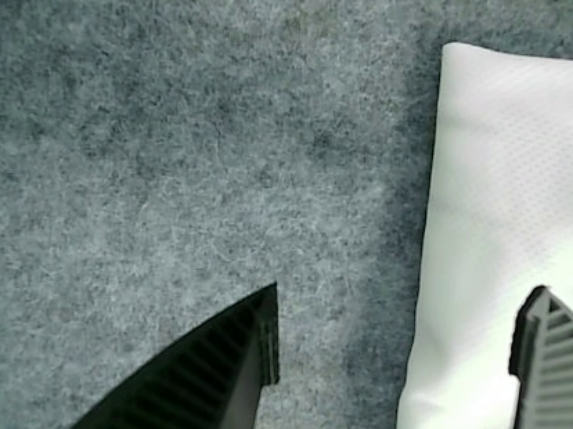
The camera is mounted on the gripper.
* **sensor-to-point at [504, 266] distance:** 154 mm
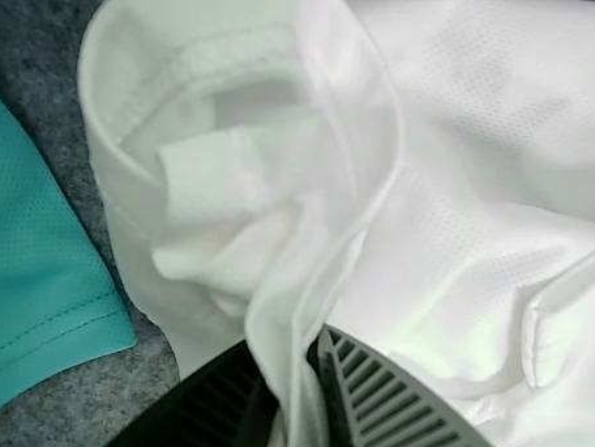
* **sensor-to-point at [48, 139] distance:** 157 mm
